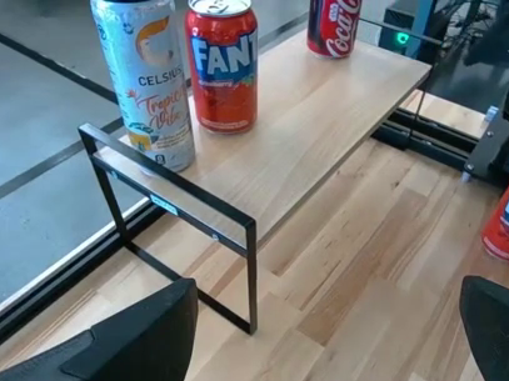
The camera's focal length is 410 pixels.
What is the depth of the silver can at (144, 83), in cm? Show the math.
Real span ≈ 5.7 cm
Opposite edges: (114, 91), (186, 73)
Span in pixels = sqrt((186 - 114)^2 + (91 - 73)^2) = 74 px
Depth = focal length * real span / span in pixels = 410 * 5.7 / 74 = 31.6 cm
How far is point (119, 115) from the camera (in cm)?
219.7
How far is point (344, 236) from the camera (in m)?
0.540
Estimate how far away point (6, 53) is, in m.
2.556
